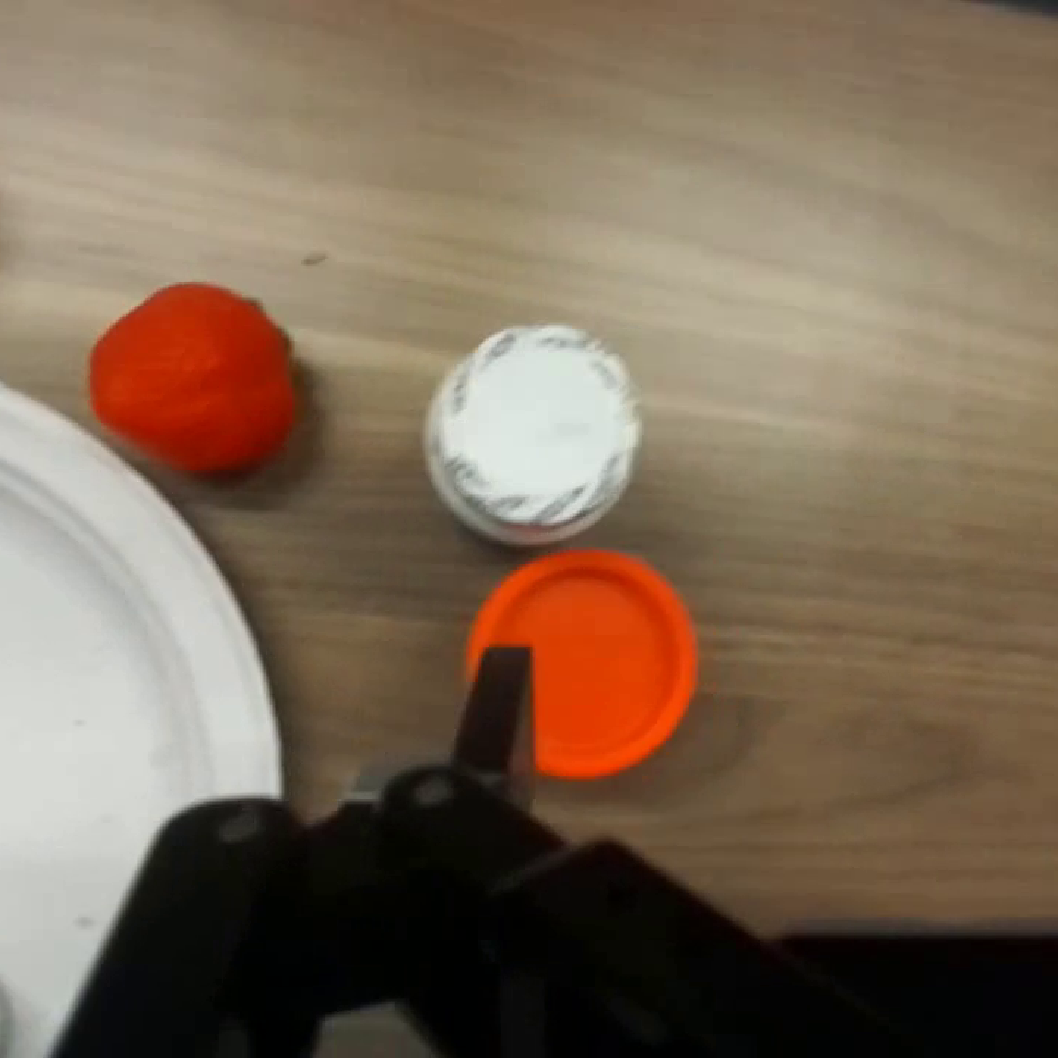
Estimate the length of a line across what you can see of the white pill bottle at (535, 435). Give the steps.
True span ≈ 4.0 cm
Opposite edges: (461, 361), (609, 509)
Apparent span = √((609 − 461)² + (509 − 361)²) = 209 px
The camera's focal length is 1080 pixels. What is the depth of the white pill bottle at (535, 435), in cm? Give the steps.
Distance from the camera = focal length × true span / apparent span = 1080 × 4.0 / 209 = 20.7 cm
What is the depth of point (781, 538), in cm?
30.3
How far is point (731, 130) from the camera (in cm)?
30.1
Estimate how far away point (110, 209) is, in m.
0.28
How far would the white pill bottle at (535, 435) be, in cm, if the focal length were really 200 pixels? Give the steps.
Distance from the camera = focal length × true span / apparent span = 200 × 4.0 / 209 = 3.8 cm
